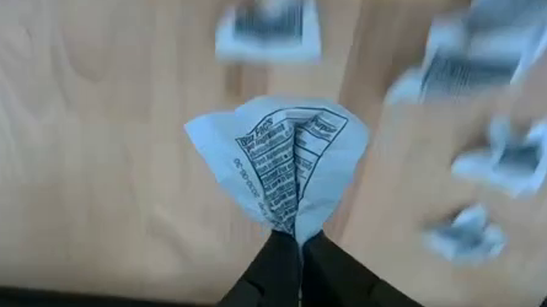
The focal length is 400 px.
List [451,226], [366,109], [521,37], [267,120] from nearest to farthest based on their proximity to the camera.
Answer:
[267,120], [521,37], [366,109], [451,226]

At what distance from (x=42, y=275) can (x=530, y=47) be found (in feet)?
0.972

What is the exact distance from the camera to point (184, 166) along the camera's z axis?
0.214m

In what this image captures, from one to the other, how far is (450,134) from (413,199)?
0.043 meters

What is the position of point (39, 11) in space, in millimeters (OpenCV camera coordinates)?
(-103, -63, 174)

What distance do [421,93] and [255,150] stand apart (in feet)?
0.376

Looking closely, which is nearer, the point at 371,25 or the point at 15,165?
the point at 371,25

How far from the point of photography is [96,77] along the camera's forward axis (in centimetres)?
18.9

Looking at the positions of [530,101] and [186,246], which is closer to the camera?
[530,101]

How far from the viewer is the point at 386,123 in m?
0.209

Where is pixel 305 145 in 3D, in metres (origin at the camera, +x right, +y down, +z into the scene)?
(0.008, -0.002, 0.101)

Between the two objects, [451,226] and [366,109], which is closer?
[366,109]

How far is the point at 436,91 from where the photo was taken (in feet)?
0.601

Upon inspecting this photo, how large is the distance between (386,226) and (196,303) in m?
0.135

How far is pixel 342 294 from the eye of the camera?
68 millimetres

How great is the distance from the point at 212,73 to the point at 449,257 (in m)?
0.183

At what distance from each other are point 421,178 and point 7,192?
0.235m

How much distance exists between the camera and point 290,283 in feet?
0.235

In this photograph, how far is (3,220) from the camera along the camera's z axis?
0.228 metres

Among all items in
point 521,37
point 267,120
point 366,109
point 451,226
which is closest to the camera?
point 267,120

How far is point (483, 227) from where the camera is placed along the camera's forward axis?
23.7 centimetres

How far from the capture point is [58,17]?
0.576 feet

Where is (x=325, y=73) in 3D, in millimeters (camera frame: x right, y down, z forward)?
(25, -38, 195)
